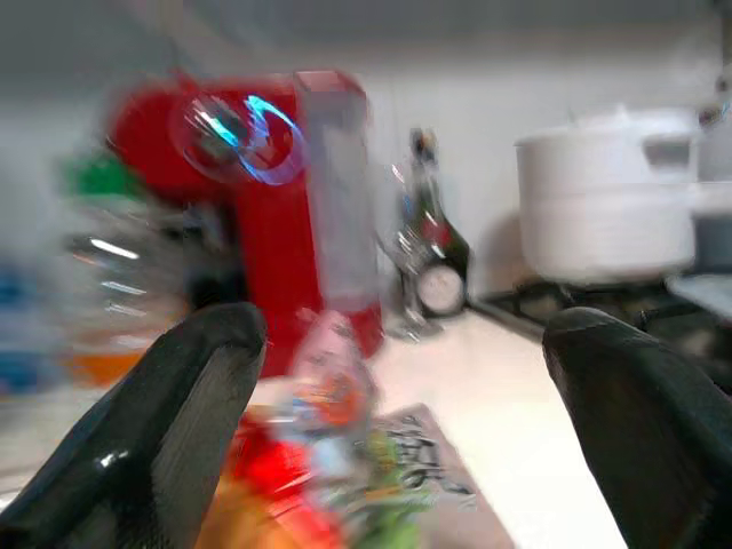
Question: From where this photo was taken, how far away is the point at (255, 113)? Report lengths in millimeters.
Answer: approx. 411 mm

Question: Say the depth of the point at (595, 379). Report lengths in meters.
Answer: approx. 0.080 m

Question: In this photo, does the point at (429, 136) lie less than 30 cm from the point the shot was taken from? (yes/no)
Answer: no

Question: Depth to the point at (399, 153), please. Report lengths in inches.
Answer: approx. 26.9 in

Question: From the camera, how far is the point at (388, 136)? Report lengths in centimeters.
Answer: approx. 67.8 cm

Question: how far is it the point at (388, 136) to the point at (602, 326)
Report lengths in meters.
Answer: approx. 0.632 m

